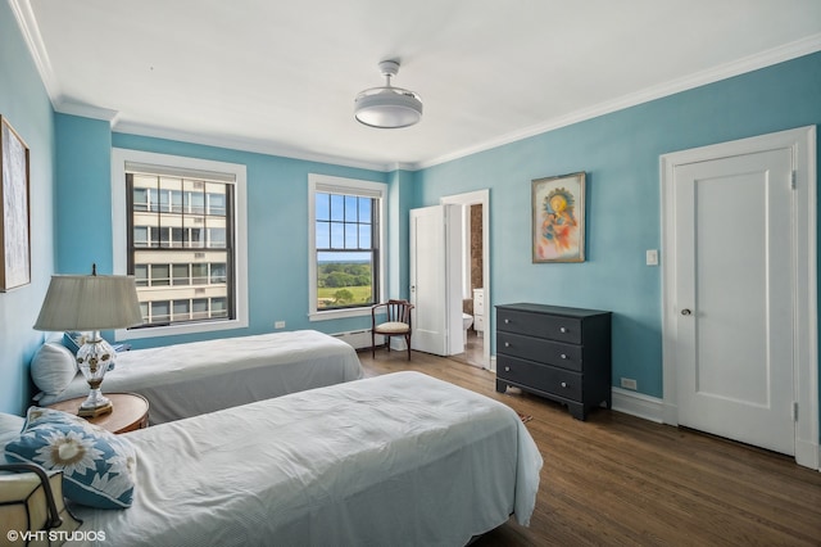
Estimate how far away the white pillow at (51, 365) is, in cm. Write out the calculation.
Opposite edges: (53, 342), (53, 396)
Real span ≈ 31.6 cm
Apparent span = 396 − 342 = 54 px
Focal length ≈ 400 px
Depth = focal length × real span ÷ apparent span = 400 × 31.6 ÷ 54 = 234.1 cm
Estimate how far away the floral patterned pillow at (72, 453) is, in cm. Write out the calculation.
Opposite edges: (5, 444), (132, 505)
Real span ≈ 41.0 cm
Apparent span = √((132 − 5)² + (505 − 444)²) = 141 px
Depth = focal length × real span ÷ apparent span = 400 × 41.0 ÷ 141 = 116.3 cm
